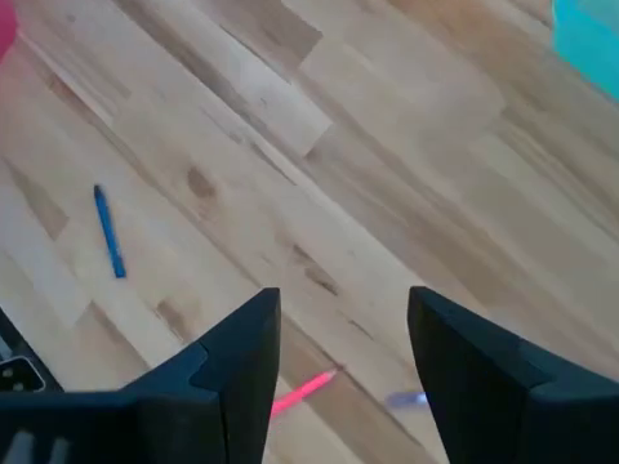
[request] In standard pixel coordinates, does the long pink stick at (317, 382) have a smaller x-coordinate than the pen at (102, 206)?
[reply] no
[request] If y increases upward from the bottom of the image, is the y of the long pink stick at (317, 382) minus the y of the pen at (102, 206) negative or positive?
[reply] negative
[request] In a horizontally flipped copy of this photo, which side of the pen at (102, 206) would the long pink stick at (317, 382) be on: right or left?
[reply] left
[request] If your eyes travel down the frame, which of the pen at (102, 206) or the long pink stick at (317, 382) is the final one they meet?
[reply] the long pink stick
